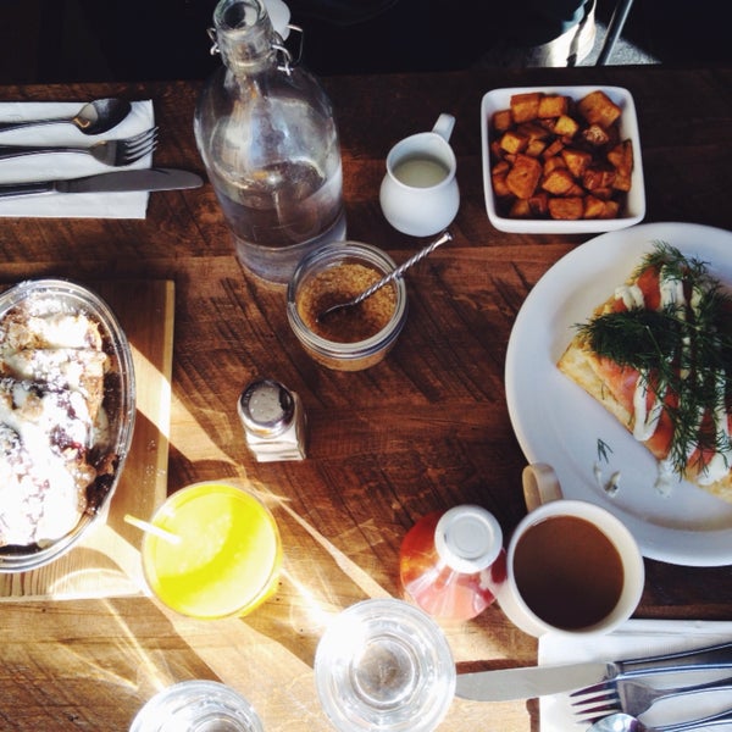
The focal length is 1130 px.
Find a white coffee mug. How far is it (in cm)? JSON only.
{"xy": [569, 564], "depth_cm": 68.6}
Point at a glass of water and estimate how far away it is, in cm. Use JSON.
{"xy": [384, 669], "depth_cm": 71.3}
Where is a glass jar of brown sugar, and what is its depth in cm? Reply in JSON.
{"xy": [350, 323], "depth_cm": 76.2}
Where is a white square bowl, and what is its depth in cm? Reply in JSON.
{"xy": [556, 225], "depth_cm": 76.6}
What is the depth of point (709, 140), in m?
0.83
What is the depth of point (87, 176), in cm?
82.2
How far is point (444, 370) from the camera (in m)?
0.78
